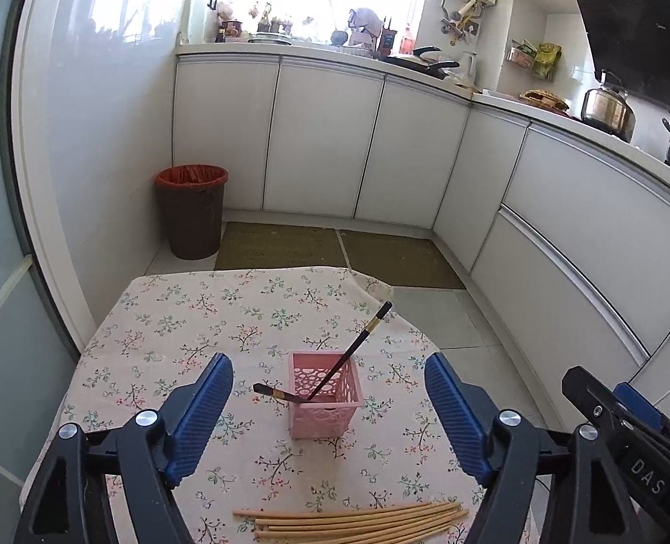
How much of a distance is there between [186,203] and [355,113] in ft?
2.331

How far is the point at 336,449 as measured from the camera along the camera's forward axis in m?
0.340

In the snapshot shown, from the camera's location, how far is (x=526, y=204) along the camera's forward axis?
0.817 m

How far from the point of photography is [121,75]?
0.501 m

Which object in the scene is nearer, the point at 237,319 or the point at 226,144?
the point at 237,319

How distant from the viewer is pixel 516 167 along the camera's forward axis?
854 millimetres

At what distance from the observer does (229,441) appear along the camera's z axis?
320 mm

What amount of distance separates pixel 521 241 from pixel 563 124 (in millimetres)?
409

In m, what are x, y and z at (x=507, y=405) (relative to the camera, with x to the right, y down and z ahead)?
(0.518, 0.393, 0.727)

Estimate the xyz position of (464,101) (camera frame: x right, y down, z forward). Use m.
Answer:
(0.557, -0.733, 1.057)

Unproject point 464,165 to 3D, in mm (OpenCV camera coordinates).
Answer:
(557, -464, 1163)

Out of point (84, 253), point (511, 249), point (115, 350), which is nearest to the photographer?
point (115, 350)

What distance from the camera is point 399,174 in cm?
124.1

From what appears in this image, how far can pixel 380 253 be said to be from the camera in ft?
4.263

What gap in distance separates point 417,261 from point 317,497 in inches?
44.71

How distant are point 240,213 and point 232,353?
950 millimetres

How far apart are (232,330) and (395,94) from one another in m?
1.053

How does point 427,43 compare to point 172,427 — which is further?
point 427,43

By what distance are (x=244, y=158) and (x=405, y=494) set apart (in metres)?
1.184

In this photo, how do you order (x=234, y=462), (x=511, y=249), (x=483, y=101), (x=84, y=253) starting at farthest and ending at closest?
(x=483, y=101) → (x=511, y=249) → (x=84, y=253) → (x=234, y=462)

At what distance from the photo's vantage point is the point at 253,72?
90.2 cm

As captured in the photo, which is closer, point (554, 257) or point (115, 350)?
point (115, 350)

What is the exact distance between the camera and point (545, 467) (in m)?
0.061
